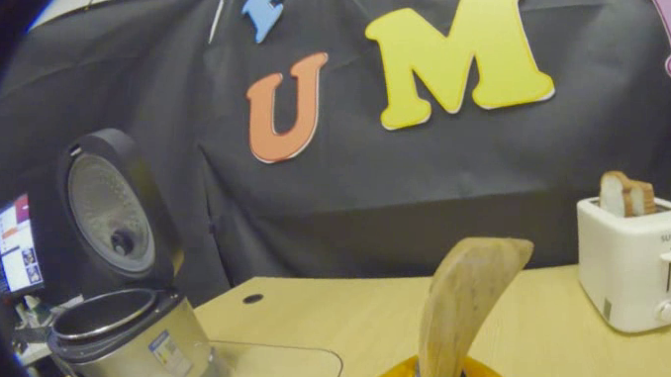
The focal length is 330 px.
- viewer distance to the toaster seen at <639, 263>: 0.229 meters
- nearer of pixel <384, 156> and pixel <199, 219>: pixel <384, 156>
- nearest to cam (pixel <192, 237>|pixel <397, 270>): pixel <397, 270>
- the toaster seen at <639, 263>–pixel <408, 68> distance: 0.577 meters
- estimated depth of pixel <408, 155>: 0.645 meters
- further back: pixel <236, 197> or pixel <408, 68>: pixel <236, 197>
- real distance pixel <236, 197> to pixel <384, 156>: 0.584 meters
